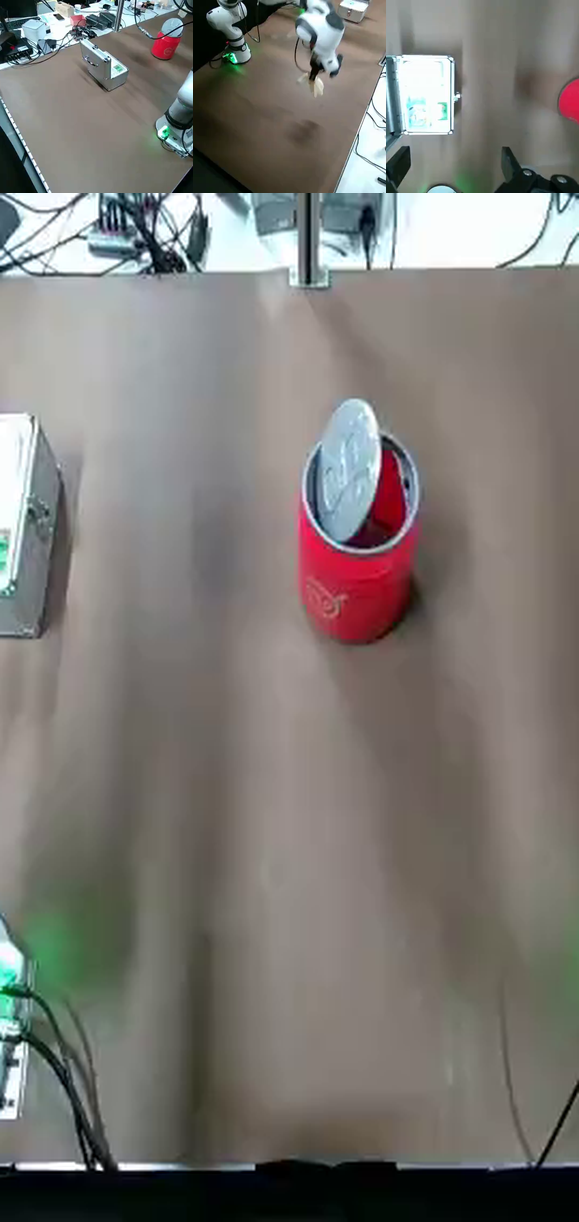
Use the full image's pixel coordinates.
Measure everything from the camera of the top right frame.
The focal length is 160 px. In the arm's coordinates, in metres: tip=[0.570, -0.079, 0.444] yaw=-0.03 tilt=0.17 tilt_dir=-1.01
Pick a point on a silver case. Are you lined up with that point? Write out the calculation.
Silver case: at (417, 97)
Where the gripper would land: (453, 86)
Offset right in the picture ≈ -0.115 m
Offset up in the picture ≈ -0.038 m
Picture right, in the arm's axes = (cos(yaw), sin(yaw)) = (cos(-0.03), sin(-0.03)) = (1.000, -0.030)
Picture up, in the arm's axes = (-sin(yaw), cos(yaw)) = (0.030, 1.000)
Move = offset right × picture right + offset up × picture up = -0.115 × (1.000, -0.030) + (-0.038) × (0.030, 1.000) = (-0.116, -0.035) m
New position = tip + move = (0.570, -0.079) + (-0.116, -0.035) = (0.454, -0.114) m
Length of the move = √((-0.116)² + (-0.035)²) = 0.121 m
Lined up (within 0.02 m)? 0.121 ≥ 0.02, so no
